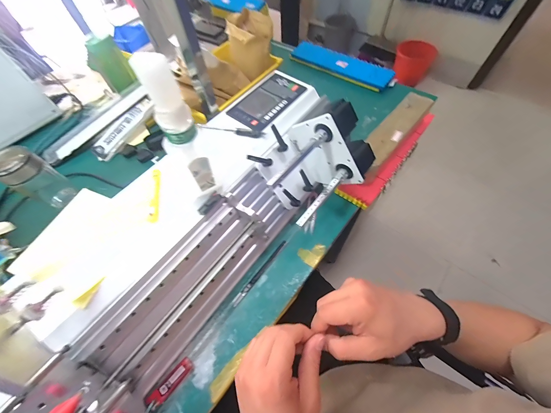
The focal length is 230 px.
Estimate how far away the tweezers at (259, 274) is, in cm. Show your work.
Opposite edges: (286, 241), (232, 305)
True size parallel to the image plane ~ 16.6 cm
Apparent size = sqrt((286 - 232)**2 + (305 - 241)**2) = 84 px
Depth = focal length * true size / apparent size = 230 * 16.6 / 84 = 45.5 cm
